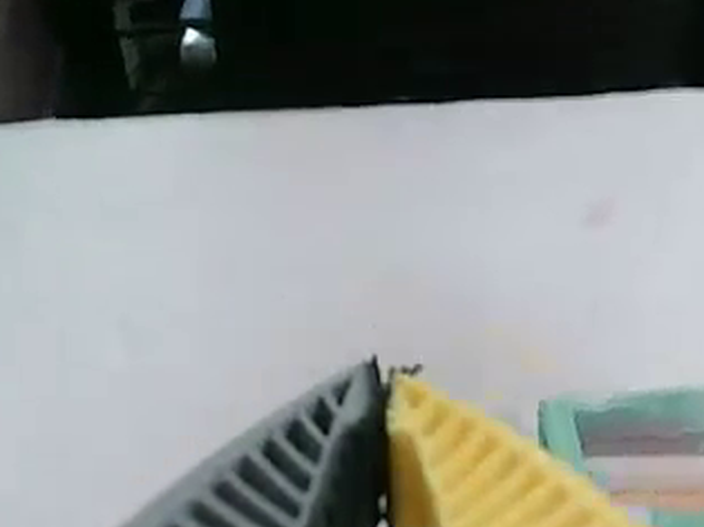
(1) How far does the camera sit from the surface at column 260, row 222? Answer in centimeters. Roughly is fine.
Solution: The surface at column 260, row 222 sits about 47 cm away.
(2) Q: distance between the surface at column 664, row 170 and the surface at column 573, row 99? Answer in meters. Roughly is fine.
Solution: I get 0.08 m.
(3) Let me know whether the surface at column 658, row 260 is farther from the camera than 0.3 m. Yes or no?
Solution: yes
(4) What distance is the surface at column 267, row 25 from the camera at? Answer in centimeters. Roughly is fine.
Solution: Roughly 78 cm.
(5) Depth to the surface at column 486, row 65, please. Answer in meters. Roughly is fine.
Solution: It's roughly 0.80 m from the lens.
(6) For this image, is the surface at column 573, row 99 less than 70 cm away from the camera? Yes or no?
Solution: yes
